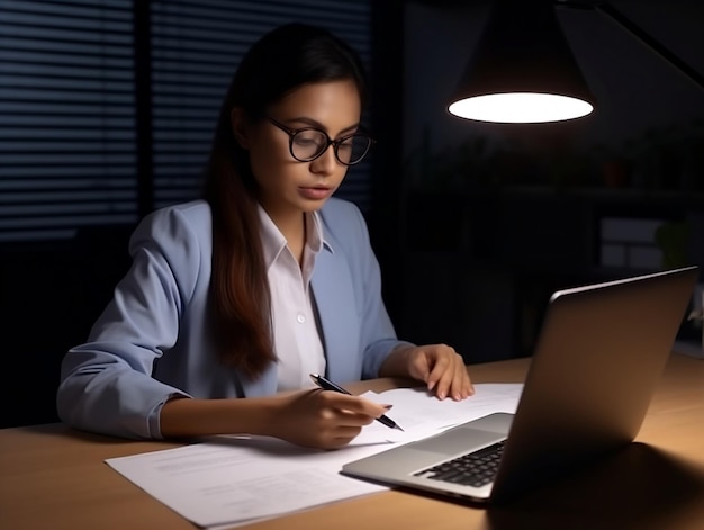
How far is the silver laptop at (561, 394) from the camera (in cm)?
96.9
